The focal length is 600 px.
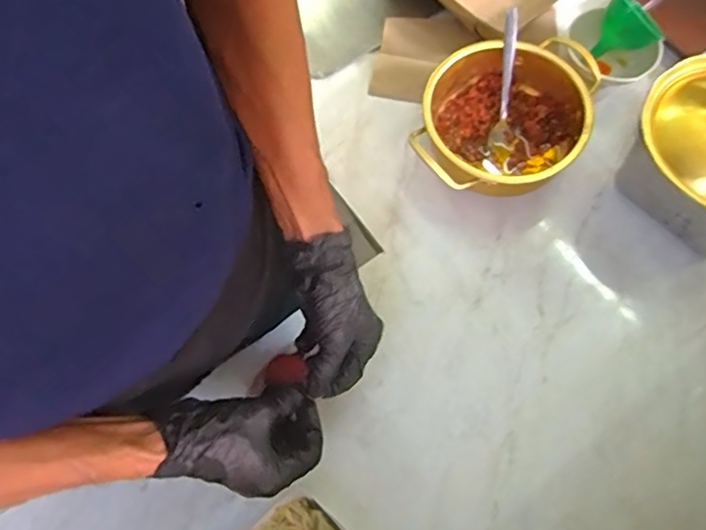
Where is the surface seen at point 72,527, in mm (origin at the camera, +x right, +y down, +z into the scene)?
(-259, 242, 590)

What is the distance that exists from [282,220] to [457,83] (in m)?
0.315

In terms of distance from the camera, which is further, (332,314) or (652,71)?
(652,71)

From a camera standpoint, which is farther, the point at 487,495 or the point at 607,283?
the point at 607,283

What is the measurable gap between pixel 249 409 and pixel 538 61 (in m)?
0.488

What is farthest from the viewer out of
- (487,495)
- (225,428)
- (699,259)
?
(699,259)

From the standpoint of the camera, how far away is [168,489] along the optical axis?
0.586 meters

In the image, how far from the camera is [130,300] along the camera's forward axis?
0.332 metres

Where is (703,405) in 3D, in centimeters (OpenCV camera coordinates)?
(33.9, 13.5, 57.0)

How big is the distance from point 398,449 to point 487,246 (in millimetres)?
227

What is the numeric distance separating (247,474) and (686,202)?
45.9 cm

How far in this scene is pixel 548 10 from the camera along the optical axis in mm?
733

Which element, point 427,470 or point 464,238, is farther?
point 464,238

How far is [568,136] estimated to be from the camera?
65.5 cm

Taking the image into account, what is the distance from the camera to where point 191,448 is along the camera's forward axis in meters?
0.439

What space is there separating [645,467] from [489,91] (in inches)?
16.89

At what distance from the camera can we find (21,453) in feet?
1.246

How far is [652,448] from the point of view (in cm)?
55.6

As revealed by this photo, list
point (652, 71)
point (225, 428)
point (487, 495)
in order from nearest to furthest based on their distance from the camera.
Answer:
point (225, 428) < point (487, 495) < point (652, 71)

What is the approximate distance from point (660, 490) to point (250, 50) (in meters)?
0.511

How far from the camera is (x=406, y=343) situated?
2.008 feet

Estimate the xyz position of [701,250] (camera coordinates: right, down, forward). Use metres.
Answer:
(0.369, -0.016, 0.614)

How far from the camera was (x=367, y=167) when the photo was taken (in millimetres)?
682
